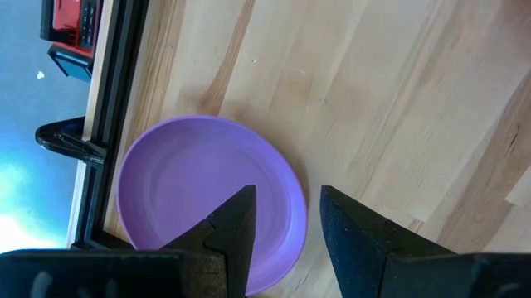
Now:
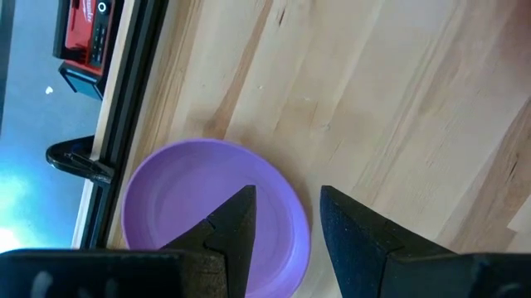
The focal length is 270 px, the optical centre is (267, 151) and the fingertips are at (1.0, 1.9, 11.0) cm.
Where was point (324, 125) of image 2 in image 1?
[321, 99]
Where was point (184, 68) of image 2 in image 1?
[174, 43]
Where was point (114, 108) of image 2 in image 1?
[104, 86]
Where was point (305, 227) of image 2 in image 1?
[302, 206]
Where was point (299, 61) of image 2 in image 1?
[294, 33]
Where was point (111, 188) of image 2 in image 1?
[105, 168]
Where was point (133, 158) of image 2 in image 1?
[126, 137]
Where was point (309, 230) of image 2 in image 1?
[306, 209]
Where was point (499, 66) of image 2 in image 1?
[502, 33]
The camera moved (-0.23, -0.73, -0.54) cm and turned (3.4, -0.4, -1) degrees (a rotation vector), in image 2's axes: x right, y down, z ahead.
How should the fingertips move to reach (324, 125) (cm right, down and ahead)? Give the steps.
Match in image 1: (321, 99)
Lens distortion: small
With the camera's turn undone = (321, 99) rotated by (-3.4, 0.4, 1) degrees = (323, 116)
Shift in y = 116 - 125 = -9 px, too small to triangulate
Depth: about 24.9 cm
Right of the camera = (x - centre x) * depth / focal length = (324 - 267) * 24.9 / 270 = 5.3 cm
Down from the camera = (y - centre y) * depth / focal length = (125 - 151) * 24.9 / 270 = -2.4 cm
From the fingertips = (right, down, depth) - fingertips = (5.3, -2.4, 24.9) - (1.0, 1.9, 11.0) = (4.3, -4.3, 13.9) cm
Is that point where the fingertips would close? no
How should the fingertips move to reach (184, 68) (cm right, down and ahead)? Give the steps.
Match in image 1: (174, 43)
Lens distortion: small
With the camera's turn undone = (174, 43) rotated by (-3.4, 0.4, 1) degrees = (180, 60)
Shift in y = 60 - 68 = -8 px, too small to triangulate
Depth: about 26.3 cm
Right of the camera = (x - centre x) * depth / focal length = (184 - 267) * 26.3 / 270 = -8.1 cm
Down from the camera = (y - centre y) * depth / focal length = (68 - 151) * 26.3 / 270 = -8.1 cm
From the fingertips = (right, down, depth) - fingertips = (-8.1, -8.1, 26.3) - (1.0, 1.9, 11.0) = (-9.1, -10.0, 15.3) cm
Is that point where the fingertips would close? no
